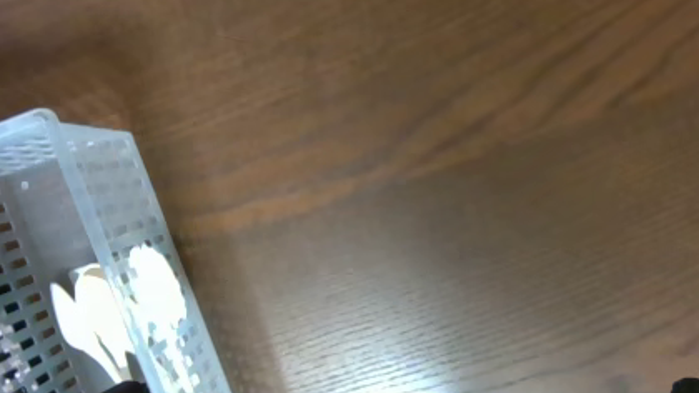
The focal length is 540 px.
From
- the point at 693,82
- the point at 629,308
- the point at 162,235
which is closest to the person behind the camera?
the point at 693,82

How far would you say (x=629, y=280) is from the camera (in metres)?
0.350

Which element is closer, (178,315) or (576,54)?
(576,54)

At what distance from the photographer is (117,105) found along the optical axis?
1.293 ft

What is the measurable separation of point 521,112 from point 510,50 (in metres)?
0.040

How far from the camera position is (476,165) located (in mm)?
359

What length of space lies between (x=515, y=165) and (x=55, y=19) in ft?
1.077

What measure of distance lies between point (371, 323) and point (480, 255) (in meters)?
0.091

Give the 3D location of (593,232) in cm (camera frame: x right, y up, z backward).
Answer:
(16.5, -2.4, -35.1)

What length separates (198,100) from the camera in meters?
0.385

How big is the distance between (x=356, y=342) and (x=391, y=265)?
0.206 feet

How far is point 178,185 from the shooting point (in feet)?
1.293

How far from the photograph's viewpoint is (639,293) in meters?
0.350

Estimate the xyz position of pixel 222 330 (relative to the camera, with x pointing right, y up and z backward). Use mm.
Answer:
(-92, -99, -402)

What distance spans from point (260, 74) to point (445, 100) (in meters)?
0.125

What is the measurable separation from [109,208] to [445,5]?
0.795 ft

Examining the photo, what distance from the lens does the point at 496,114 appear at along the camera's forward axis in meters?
0.353

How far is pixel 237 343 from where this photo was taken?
40.2 centimetres

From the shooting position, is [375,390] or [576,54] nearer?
[576,54]

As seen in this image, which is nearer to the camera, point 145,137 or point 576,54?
point 576,54

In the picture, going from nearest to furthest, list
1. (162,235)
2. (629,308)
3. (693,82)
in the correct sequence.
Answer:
1. (693,82)
2. (629,308)
3. (162,235)

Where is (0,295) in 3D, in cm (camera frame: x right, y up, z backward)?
(-23.1, -6.7, -37.9)

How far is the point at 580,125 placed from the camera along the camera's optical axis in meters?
0.345
